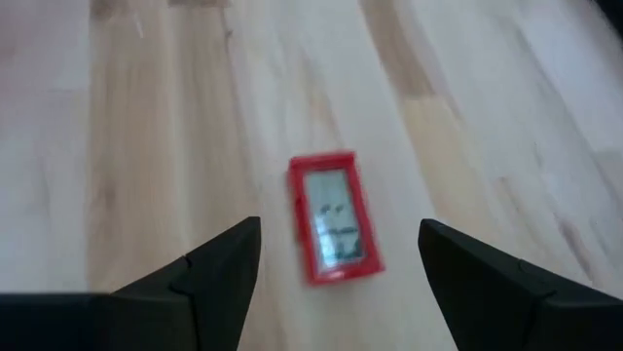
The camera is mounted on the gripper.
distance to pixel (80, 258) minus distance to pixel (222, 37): -5.9 cm
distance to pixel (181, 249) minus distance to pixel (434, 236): 5.4 cm
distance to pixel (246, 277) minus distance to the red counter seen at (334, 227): -6.3 cm
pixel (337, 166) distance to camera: 16.3 cm
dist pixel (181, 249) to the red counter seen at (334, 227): 7.3 cm
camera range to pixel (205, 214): 15.7 cm
